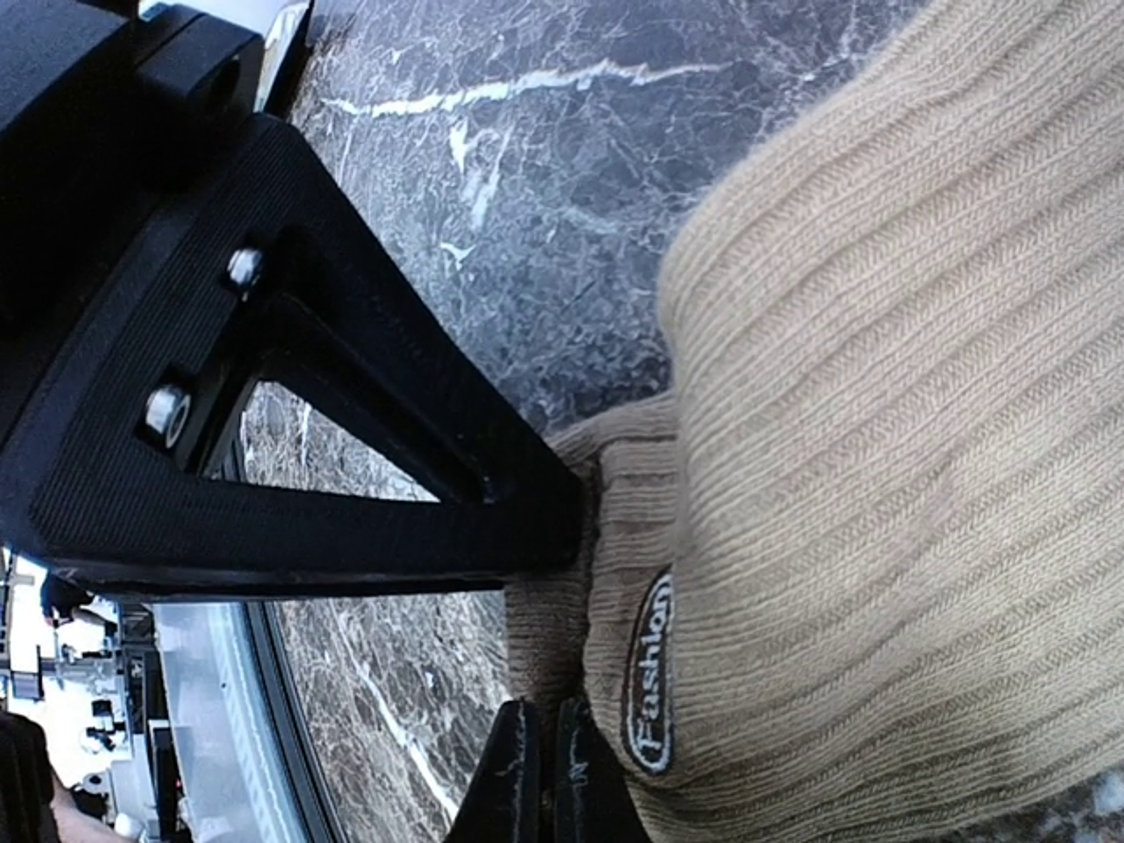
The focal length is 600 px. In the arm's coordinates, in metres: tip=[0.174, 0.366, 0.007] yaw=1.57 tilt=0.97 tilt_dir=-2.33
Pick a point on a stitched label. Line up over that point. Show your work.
Stitched label: pixel (645, 710)
Where the gripper would land: (547, 727)
Gap right in the image ≈ 0.021 m
Gap up in the image ≈ 0.007 m
Image right, in the arm's axes = (cos(yaw), sin(yaw)) = (cos(1.57), sin(1.57)) = (0.001, 1.000)
Image up, in the arm's axes = (-sin(yaw), cos(yaw)) = (-1.000, 0.001)
Move = gap right × image right + gap up × image up = 0.021 × (0.001, 1.000) + 0.007 × (-1.000, 0.001) = (-0.007, 0.021) m
Goal = tip + move = (0.174, 0.366) + (-0.007, 0.021) = (0.167, 0.387) m
Length of the move = √((-0.007)² + 0.021²) = 0.022 m
Already lined up (within 0.02 m)? 0.022 ≥ 0.02, so no
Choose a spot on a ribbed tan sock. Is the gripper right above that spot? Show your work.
Ribbed tan sock: pixel (880, 517)
Where the gripper would land: (547, 727)
Gap right in the image ≈ 0.055 m
Gap up in the image ≈ 0.035 m
Image right, in the arm's axes = (cos(yaw), sin(yaw)) = (cos(1.57), sin(1.57)) = (0.001, 1.000)
Image up, in the arm's axes = (-sin(yaw), cos(yaw)) = (-1.000, 0.001)
Move = gap right × image right + gap up × image up = 0.055 × (0.001, 1.000) + 0.035 × (-1.000, 0.001) = (-0.035, 0.055) m
Goal = tip + move = (0.174, 0.366) + (-0.035, 0.055) = (0.139, 0.421) m
Length of the move = √((-0.035)² + 0.055²) = 0.065 m
Lined up (within 0.02 m)? 0.065 ≥ 0.02, so no
